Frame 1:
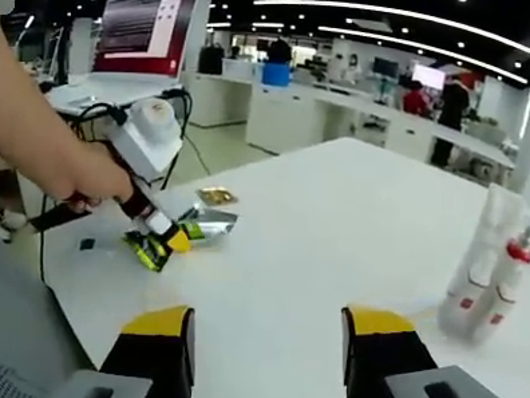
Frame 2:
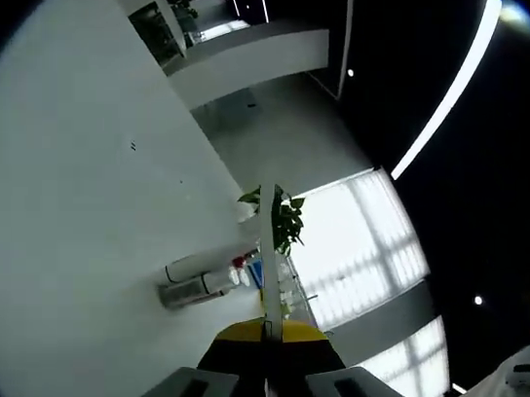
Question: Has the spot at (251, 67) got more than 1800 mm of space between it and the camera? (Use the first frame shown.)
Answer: Yes.

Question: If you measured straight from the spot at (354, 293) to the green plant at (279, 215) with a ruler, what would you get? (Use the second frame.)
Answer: 1878 mm.

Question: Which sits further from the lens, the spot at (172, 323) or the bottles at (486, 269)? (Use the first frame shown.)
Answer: The bottles at (486, 269).

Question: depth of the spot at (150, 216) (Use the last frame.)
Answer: 317 mm.

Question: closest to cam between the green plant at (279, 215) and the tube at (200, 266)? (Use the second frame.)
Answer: The tube.

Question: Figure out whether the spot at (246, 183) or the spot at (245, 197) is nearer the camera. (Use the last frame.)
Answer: The spot at (245, 197).

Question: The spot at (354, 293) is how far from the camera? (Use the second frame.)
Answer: 2178 mm.

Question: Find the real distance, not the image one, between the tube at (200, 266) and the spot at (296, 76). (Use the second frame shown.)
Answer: 4120 mm.

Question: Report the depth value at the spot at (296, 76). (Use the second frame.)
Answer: 3466 mm.

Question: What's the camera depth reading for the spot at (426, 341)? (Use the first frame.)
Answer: 267 mm.

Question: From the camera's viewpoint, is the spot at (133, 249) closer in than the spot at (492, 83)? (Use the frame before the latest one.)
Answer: Yes.

